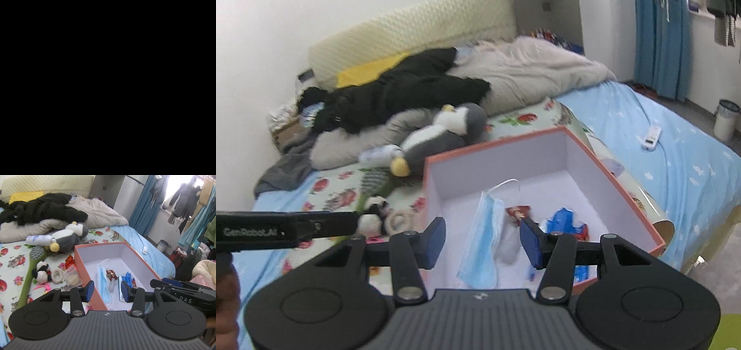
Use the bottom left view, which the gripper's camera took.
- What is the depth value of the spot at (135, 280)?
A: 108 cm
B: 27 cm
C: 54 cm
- C
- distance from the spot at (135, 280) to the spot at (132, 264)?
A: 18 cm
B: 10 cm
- B
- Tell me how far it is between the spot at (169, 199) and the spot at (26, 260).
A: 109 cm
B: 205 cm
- B
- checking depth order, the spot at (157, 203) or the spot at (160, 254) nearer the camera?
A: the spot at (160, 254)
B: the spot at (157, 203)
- A
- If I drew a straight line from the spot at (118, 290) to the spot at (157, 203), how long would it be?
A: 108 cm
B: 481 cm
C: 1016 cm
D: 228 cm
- D
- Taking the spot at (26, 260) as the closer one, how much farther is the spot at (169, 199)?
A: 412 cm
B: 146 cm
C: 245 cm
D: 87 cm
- D
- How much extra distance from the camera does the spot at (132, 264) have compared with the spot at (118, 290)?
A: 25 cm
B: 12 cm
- B
